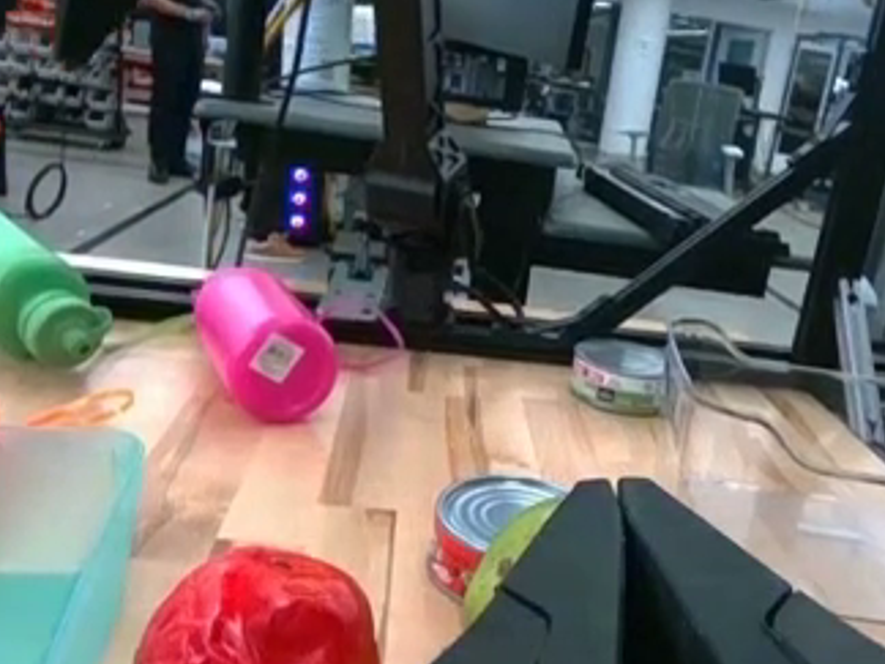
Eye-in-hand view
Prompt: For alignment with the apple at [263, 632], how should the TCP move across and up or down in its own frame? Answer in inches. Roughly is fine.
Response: Left: 4 in and down: 5 in.

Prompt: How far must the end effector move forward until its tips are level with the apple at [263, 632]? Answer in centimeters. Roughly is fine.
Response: Approx. 13 cm.

